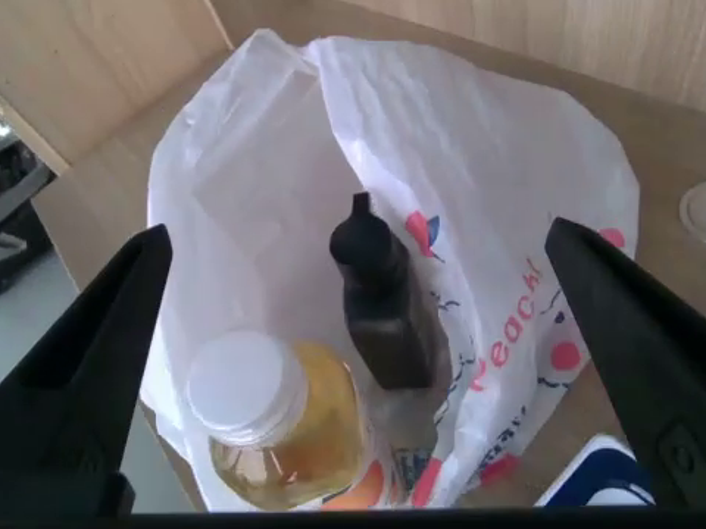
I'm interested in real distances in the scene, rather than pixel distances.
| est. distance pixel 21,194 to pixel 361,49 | 156 cm |
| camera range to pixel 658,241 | 35 cm |
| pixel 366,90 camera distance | 28 cm |
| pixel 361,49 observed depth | 29 cm |
